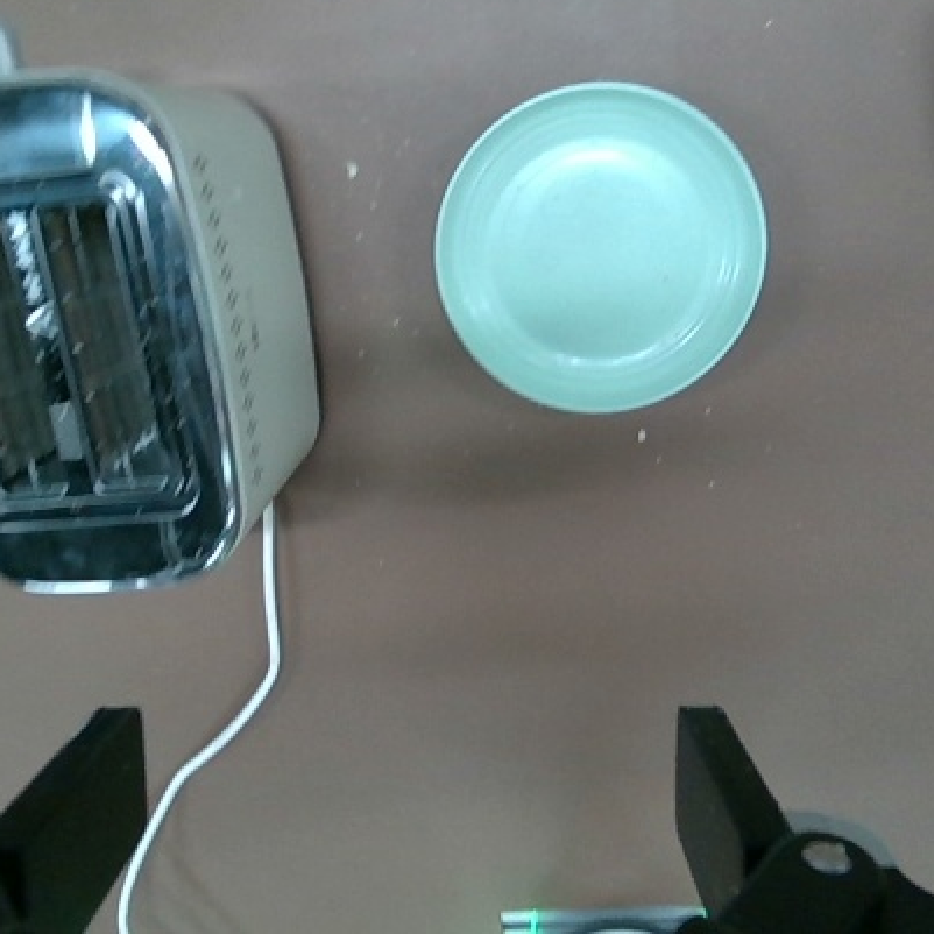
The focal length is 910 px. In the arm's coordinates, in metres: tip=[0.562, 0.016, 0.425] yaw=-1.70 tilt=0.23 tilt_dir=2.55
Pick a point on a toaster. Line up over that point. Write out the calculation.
Toaster: at (82, 234)
Spot straight below the gripper: (523, 287)
Gap right in the picture ≈ -0.208 m
Gap up in the picture ≈ 0.055 m
Picture right, in the arm's axes = (cos(yaw), sin(yaw)) = (cos(-1.70), sin(-1.70)) = (-0.129, -0.992)
Picture up, in the arm's axes = (-sin(yaw), cos(yaw)) = (0.992, -0.129)
Move = gap right * picture right + gap up * picture up = -0.208 * (-0.129, -0.992) + 0.055 * (0.992, -0.129) = (0.081, 0.199) m
New position = tip + move = (0.562, 0.016) + (0.081, 0.199) = (0.643, 0.215) m
Length of the move = sqrt(0.081^2 + 0.199^2) = 0.215 m
Already lined up (within 0.02 m)? 0.215 >= 0.02, so no
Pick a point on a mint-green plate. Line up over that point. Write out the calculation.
Mint-green plate: at (599, 248)
Spot straight below the gripper: (523, 287)
Gap right in the picture ≈ 0.047 m
Gap up in the picture ≈ 0.024 m
Picture right, in the arm's axes = (cos(yaw), sin(yaw)) = (cos(-1.70), sin(-1.70)) = (-0.129, -0.992)
Picture up, in the arm's axes = (-sin(yaw), cos(yaw)) = (0.992, -0.129)
Move = gap right * picture right + gap up * picture up = 0.047 * (-0.129, -0.992) + 0.024 * (0.992, -0.129) = (0.018, -0.050) m
New position = tip + move = (0.562, 0.016) + (0.018, -0.050) = (0.580, -0.034) m
Length of the move = sqrt(0.018^2 + (-0.050)^2) = 0.053 m
Already lined up (within 0.02 m)? 0.053 >= 0.02, so no
